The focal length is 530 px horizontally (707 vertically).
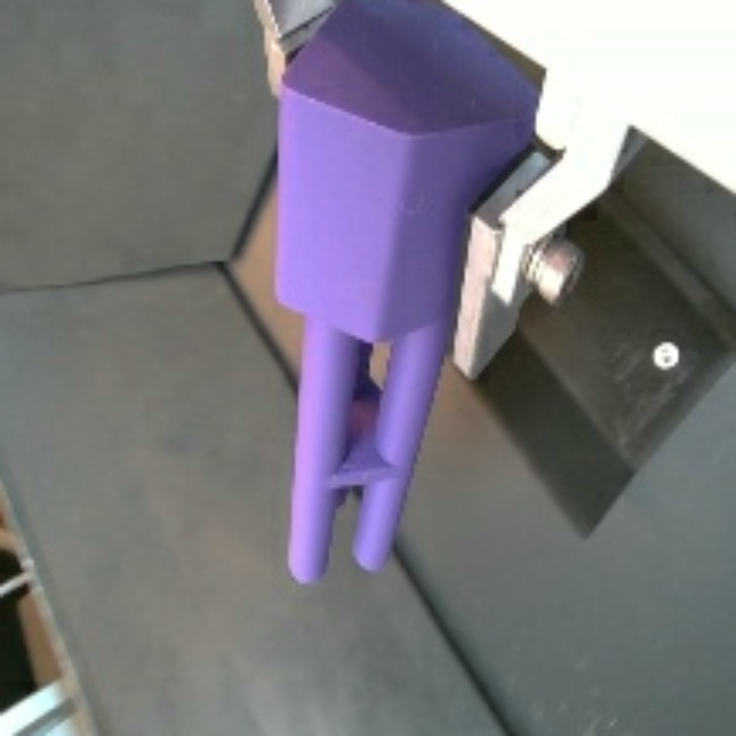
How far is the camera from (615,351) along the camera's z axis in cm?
28.0

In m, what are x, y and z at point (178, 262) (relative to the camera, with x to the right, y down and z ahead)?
(-0.158, -0.066, 0.440)

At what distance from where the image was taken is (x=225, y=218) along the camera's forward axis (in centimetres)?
42.4

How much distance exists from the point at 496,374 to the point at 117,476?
0.283m

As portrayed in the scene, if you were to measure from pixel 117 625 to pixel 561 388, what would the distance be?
31.2cm

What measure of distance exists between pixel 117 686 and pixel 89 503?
100 mm

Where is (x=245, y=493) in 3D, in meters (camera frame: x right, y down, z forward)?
(-0.089, 0.069, 0.387)

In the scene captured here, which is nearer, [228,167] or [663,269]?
[663,269]

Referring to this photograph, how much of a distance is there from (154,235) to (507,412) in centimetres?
30.3

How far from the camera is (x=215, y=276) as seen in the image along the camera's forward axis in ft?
1.468

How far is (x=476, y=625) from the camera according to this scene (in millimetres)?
350

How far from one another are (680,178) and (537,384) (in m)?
0.106

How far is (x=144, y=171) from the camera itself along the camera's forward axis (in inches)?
15.94

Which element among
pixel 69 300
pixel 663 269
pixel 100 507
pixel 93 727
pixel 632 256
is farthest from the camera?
pixel 69 300

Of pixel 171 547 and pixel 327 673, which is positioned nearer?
pixel 327 673

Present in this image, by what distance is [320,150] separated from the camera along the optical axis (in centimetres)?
10.9

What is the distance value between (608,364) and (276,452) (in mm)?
233

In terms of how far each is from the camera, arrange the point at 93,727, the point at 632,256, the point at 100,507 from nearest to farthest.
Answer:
1. the point at 632,256
2. the point at 93,727
3. the point at 100,507

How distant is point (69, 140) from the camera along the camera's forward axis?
1.291 ft

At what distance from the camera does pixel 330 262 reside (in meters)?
0.120

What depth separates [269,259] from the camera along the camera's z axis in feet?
1.387

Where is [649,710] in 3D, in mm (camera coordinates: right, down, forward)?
(157, 143, 294)
